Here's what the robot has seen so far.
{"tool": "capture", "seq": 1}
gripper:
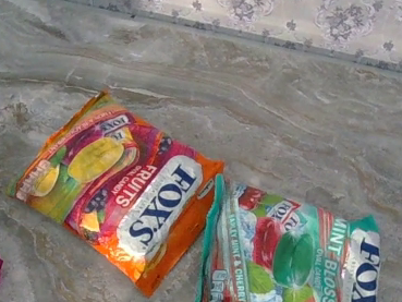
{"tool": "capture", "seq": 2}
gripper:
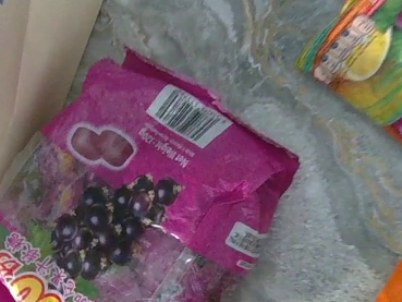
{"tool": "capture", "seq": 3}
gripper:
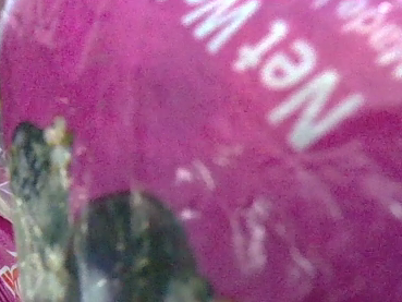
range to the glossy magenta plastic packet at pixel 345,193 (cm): 5.5
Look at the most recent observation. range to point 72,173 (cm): 6.7
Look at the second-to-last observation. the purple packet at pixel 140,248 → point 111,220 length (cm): 2.3
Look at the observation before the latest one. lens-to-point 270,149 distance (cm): 21.7
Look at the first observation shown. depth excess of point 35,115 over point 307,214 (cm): 9.9
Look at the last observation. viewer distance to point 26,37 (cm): 7.5
